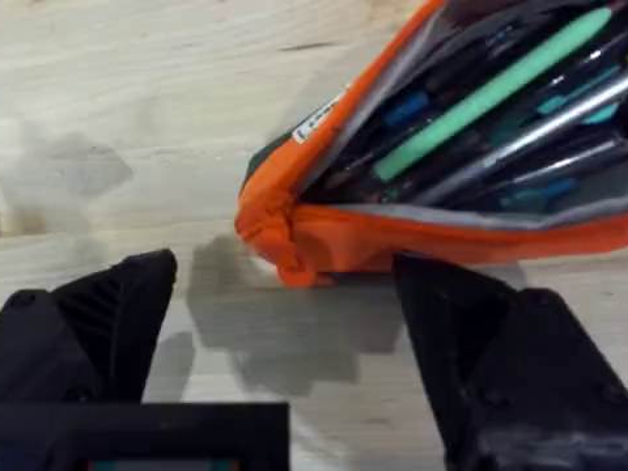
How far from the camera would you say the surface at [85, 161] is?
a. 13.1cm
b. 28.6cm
b.

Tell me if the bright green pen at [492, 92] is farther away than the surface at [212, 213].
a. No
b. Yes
a.

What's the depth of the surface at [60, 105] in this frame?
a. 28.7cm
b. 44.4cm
a.

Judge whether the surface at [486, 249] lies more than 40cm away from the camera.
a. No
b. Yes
a.

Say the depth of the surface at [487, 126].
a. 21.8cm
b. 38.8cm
a.

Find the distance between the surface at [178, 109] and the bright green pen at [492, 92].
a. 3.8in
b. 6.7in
b.

